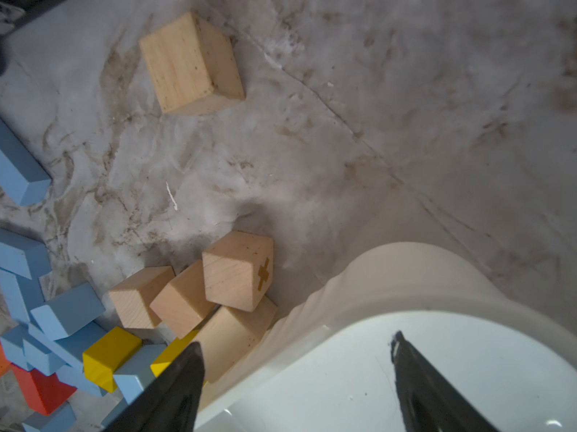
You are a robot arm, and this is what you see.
the blue cube near (76, 306) sideways correction - 7.4 inches to the left.
forward gap from the jaw tips along the approach axis to the blue block near (18, 254) - 4.2 inches.
remaining fingertip advance to the red block near (45, 393) - 3.3 inches.
the red block near (45, 393) offset from gripper (L/R) - 10.5 inches to the left.
required lateral move for the blue block near (18, 254) - Left.
